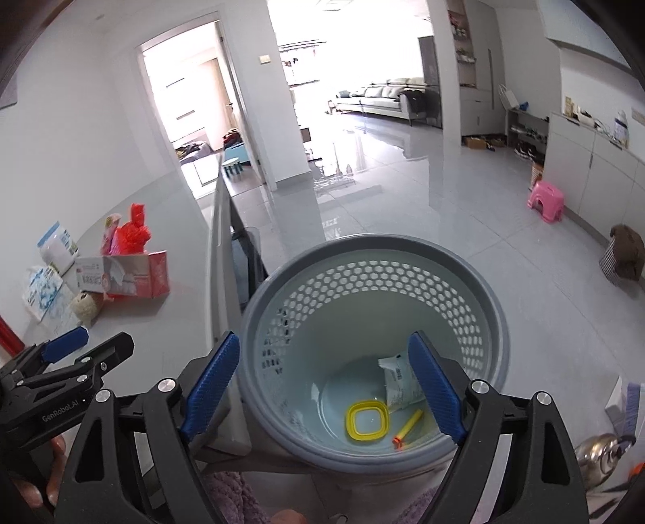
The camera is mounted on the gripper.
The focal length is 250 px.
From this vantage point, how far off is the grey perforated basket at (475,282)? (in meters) 0.221 m.
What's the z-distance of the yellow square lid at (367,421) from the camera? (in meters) Maybe 0.358 m.
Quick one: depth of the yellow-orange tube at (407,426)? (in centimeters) 33.3 cm, roughly.
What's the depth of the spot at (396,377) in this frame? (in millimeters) Looks like 353 mm.
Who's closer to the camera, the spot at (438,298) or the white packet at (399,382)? The spot at (438,298), it seems.
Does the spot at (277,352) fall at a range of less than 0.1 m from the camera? nope
